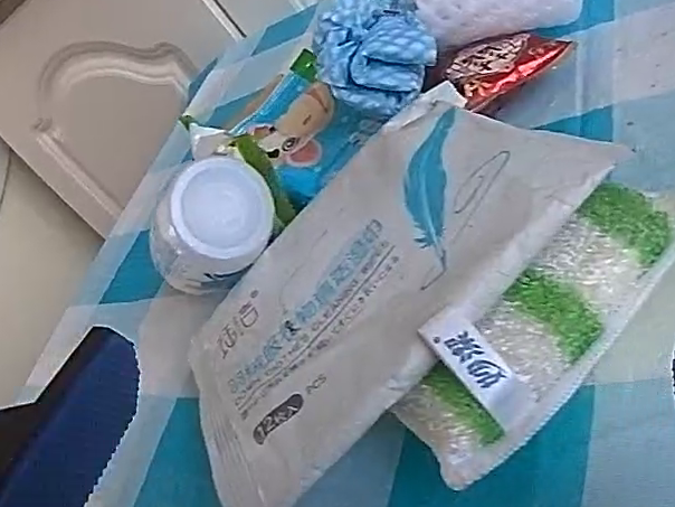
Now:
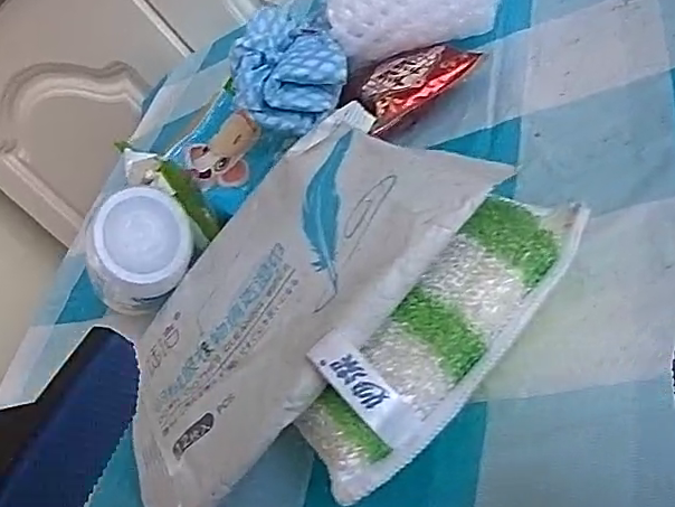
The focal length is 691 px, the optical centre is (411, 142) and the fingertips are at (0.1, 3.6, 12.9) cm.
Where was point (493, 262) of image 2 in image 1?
[608, 242]
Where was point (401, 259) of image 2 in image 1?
[520, 234]
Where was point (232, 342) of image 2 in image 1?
[321, 320]
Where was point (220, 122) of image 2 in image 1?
[288, 103]
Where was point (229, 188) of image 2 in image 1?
[300, 168]
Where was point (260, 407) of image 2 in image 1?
[358, 388]
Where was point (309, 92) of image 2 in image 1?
[395, 71]
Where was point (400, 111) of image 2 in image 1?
[489, 95]
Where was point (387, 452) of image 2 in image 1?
[500, 434]
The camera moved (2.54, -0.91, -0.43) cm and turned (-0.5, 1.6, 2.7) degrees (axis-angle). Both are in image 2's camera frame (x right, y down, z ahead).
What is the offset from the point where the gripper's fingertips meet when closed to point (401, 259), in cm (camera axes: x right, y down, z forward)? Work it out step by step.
Match in image 1: (520, 234)
Lens distortion: small
With the camera's turn undone = (520, 234) rotated by (0.5, -1.6, -2.7) degrees = (504, 223)
Disparity in x = 504 - 401 = 103 px
Pixels from centre = 504 - 411 = 93 px
Depth = (focal length * move right - pixels from centre * move ahead) / disparity = (691 * 2.54 - 93 * (-0.43)) / 103 = (1755.14 - (-39.99)) / 103 = 1795.13 / 103 = 17.4 cm
Right of the camera = (x - centre x) * depth / focal length = (401 - 411) * 17.4 / 691 = -0.3 cm
Down from the camera = (y - centre y) * depth / focal length = (259 - 142) * 17.4 / 691 = 2.9 cm
From the fingertips = (right, down, depth) - fingertips = (-0.3, 2.9, 17.4) - (0.1, 3.6, 12.9) = (-0.4, -0.7, 4.5) cm
Between the fingers? no
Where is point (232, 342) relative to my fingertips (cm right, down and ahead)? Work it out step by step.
Match in image 1: (321, 320)
Lens distortion: too large to triangulate
Estimated depth ≈ 19.8 cm
Right of the camera ≈ -5.4 cm
Down from the camera ≈ 6.1 cm
From the fingertips = (right, down, depth) - fingertips = (-5.4, 6.1, 19.8) - (0.1, 3.6, 12.9) = (-5.5, 2.5, 6.9) cm
Between the fingers? no
